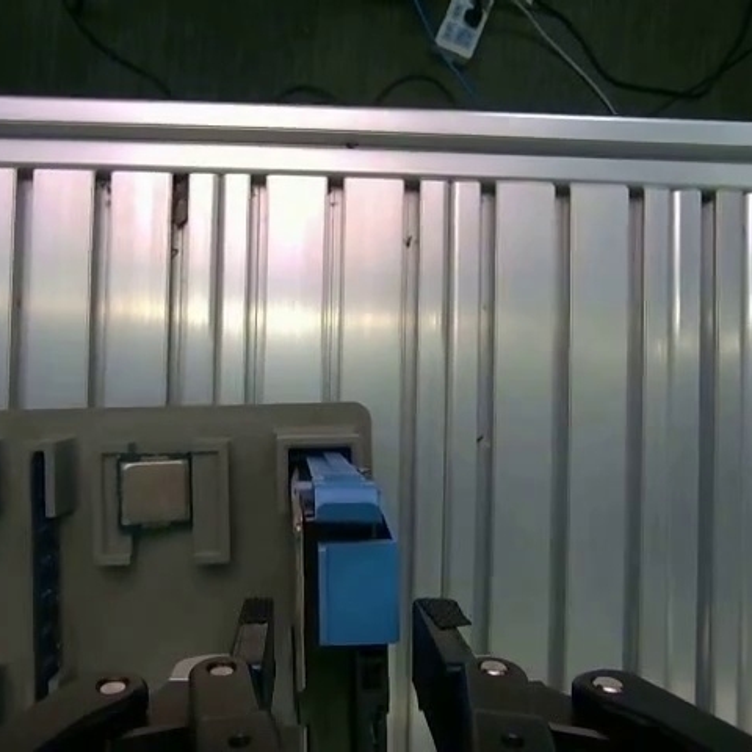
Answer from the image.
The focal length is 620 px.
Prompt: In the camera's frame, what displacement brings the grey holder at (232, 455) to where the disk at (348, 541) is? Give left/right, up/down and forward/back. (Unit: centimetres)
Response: right: 4.7 cm / down: 0.5 cm / back: 14.9 cm

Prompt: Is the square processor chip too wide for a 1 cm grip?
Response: yes

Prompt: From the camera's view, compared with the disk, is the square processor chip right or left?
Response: left

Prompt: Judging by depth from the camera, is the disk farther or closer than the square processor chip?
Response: closer

